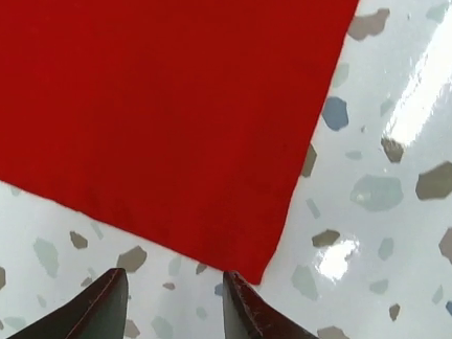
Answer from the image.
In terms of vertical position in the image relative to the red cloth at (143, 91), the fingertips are further down.
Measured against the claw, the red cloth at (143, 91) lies left.
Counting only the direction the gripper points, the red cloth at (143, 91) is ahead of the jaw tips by 104 mm.
